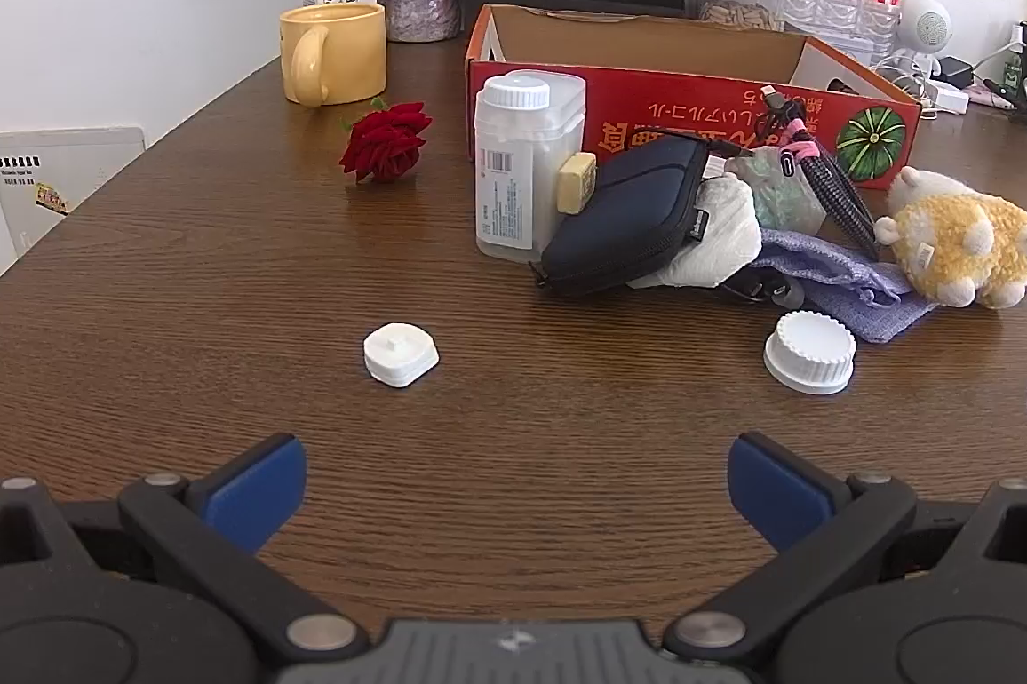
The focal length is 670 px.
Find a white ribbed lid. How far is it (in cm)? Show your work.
Position in the image: (519, 89)
Endpoints: (482, 90), (549, 90)
Size in the image = 549 - 482 = 67 px
Real size: about 2.9 cm
Depth = focal length * real size / size in the image = 670 * 2.9 / 67 = 29.0 cm
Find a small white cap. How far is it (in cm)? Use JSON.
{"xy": [810, 349], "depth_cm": 25.6}
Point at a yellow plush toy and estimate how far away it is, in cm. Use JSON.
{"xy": [963, 245], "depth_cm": 27.6}
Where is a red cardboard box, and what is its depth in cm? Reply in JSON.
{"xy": [721, 100], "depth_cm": 41.1}
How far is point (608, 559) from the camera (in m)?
0.19
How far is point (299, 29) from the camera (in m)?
0.51
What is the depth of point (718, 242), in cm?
28.0
